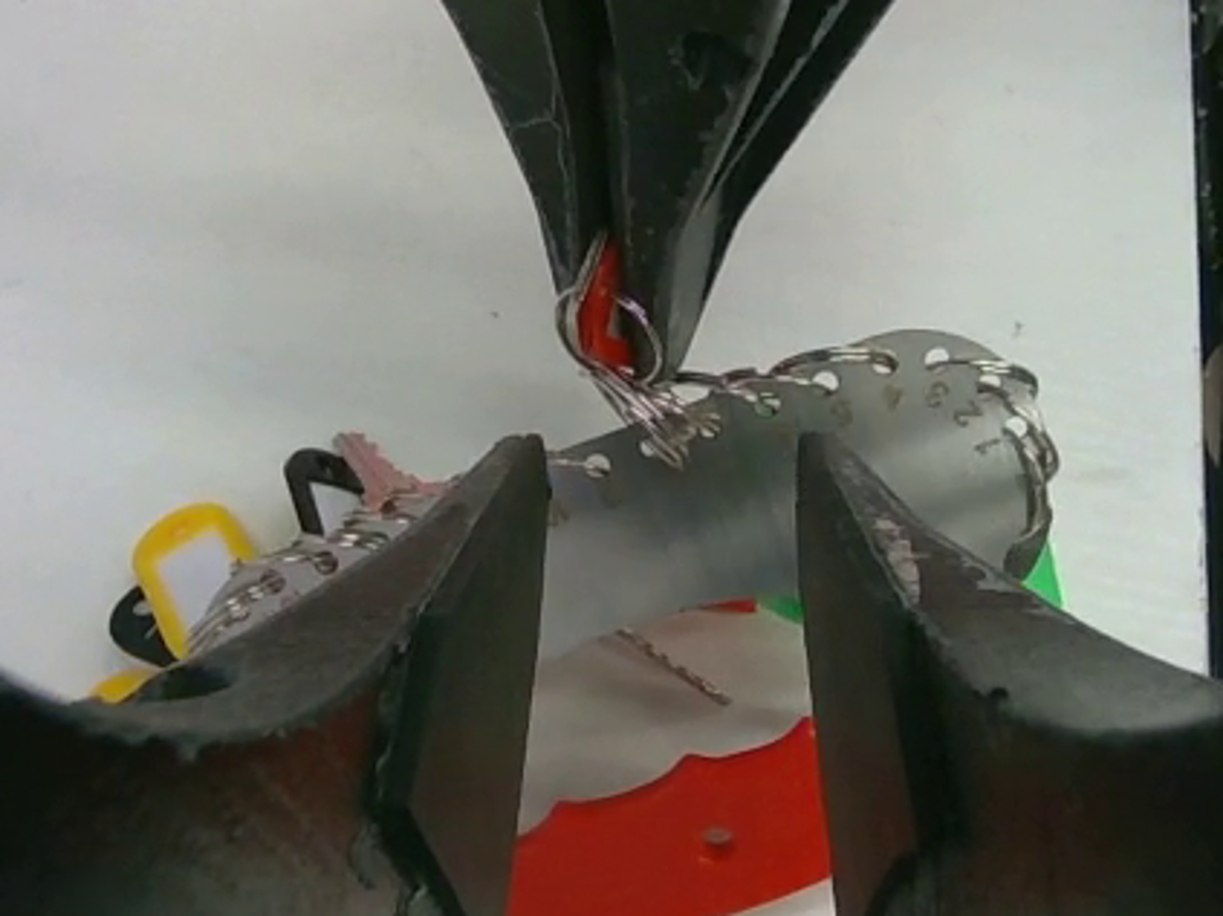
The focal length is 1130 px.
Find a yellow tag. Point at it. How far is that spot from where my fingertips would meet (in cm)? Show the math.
Where the fingertips would meet: pixel (667, 455), depth ≈ 14.9 cm
Yellow tag: pixel (195, 544), depth ≈ 23.9 cm
Ahead = object depth - fingertip depth = 23.9 - 14.9 = 9.0 cm
Right of the fingertips ≈ -10.2 cm
Down from the fingertips ≈ 3.1 cm
Straight-line distance = √(ahead² + right² + down²) = √(9.0² + (-10.2)² + 3.1²) = 14.0 cm
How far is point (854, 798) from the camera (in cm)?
9.9
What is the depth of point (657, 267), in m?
0.151
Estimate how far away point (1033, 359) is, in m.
0.271
